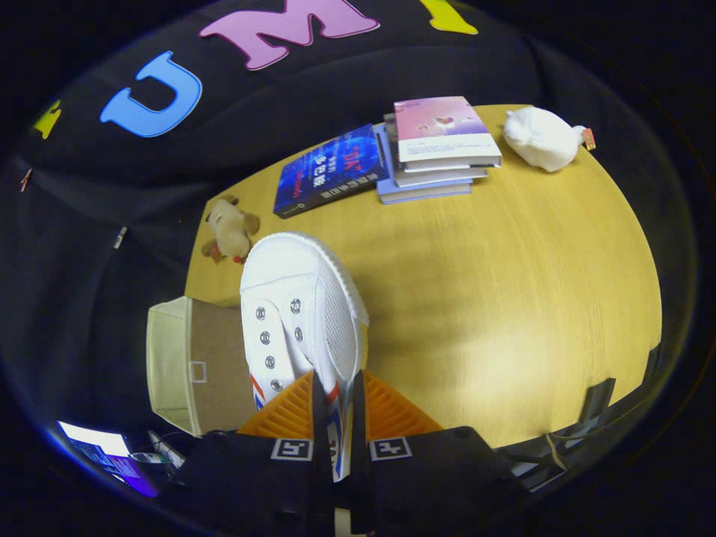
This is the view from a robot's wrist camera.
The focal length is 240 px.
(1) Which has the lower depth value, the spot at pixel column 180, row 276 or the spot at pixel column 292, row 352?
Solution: the spot at pixel column 292, row 352
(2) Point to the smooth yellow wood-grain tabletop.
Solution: column 513, row 298
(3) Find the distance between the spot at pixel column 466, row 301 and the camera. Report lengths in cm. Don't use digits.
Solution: thirty-three centimetres
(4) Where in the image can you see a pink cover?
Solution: column 438, row 146
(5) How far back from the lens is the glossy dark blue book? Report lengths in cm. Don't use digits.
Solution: forty-six centimetres
